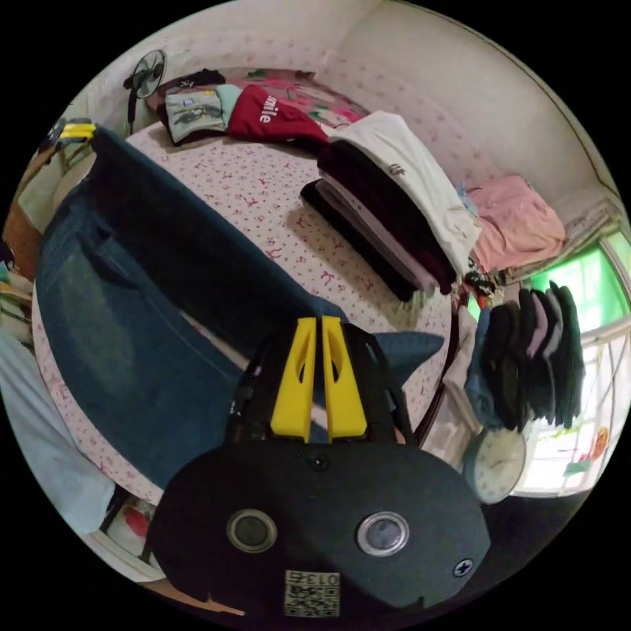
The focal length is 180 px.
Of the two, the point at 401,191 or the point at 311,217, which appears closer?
the point at 401,191

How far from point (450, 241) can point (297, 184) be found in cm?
35.1

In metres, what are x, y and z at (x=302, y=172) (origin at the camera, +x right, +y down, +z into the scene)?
(-0.035, -0.378, 0.381)

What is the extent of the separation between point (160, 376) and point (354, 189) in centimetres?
41.6

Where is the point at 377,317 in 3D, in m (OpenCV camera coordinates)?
(0.125, -0.007, 0.364)

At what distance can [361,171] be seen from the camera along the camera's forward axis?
0.226 m

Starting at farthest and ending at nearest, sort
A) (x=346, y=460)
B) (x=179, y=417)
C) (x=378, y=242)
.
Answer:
(x=378, y=242)
(x=179, y=417)
(x=346, y=460)

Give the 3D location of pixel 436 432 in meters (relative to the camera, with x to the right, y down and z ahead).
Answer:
(0.287, 0.268, 0.338)

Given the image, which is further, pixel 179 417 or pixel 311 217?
pixel 311 217

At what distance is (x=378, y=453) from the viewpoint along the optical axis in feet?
0.150

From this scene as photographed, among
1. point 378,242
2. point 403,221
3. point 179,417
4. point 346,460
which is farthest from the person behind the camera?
point 378,242

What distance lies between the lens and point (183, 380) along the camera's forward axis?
21.0 centimetres

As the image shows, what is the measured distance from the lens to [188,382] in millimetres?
212

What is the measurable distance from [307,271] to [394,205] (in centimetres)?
18.6

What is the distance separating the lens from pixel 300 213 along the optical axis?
348mm

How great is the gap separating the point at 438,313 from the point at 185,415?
0.605m

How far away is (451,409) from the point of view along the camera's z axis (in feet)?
1.225

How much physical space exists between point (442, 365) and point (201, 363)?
54.4cm

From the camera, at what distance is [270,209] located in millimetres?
325

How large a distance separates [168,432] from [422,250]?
48.5cm

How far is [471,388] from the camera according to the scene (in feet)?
1.029

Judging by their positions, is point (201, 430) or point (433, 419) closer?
point (201, 430)

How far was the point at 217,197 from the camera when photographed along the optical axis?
28.7cm
